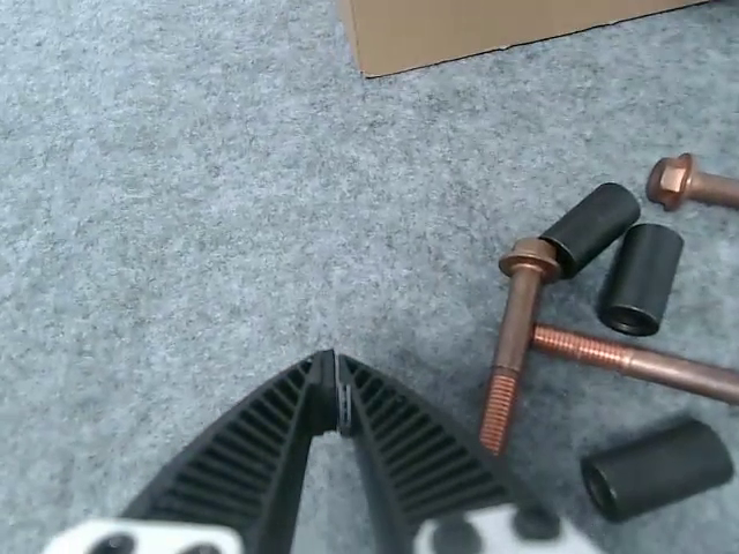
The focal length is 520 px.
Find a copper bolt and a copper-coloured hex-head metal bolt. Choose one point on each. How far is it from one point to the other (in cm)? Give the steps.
Copper bolt: at (711, 381), depth ≈ 15.2 cm
Copper-coloured hex-head metal bolt: at (529, 264), depth ≈ 17.3 cm
Gap in the image plane ≈ 5.8 cm
Depth gap = 17.3 - 15.2 = 2.1 cm
Straight-line distance = √(gap in the image plane² + depth gap²) = √(5.8² + 2.1²) = 6.2 cm
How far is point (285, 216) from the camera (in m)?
0.210
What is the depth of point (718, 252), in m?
0.183
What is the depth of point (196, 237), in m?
0.209
